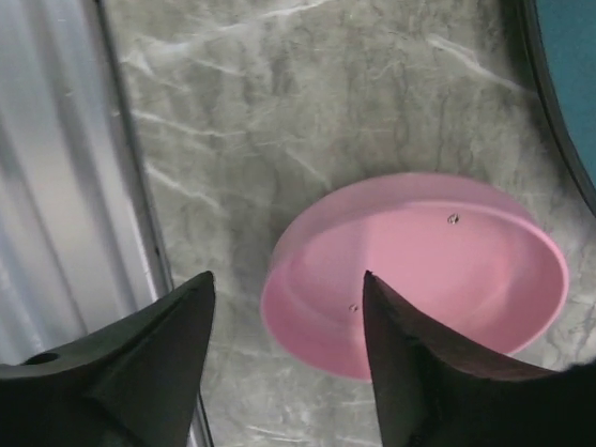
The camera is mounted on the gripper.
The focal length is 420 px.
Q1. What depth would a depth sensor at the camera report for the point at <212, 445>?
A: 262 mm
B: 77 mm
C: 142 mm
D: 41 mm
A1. A

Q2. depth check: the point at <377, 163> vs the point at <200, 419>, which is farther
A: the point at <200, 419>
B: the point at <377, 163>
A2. A

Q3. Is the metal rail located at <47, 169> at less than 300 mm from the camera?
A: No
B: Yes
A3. B

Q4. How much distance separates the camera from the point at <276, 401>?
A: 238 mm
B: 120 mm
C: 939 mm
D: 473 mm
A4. A

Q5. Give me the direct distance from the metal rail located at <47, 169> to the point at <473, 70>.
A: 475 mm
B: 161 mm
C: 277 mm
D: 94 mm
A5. B

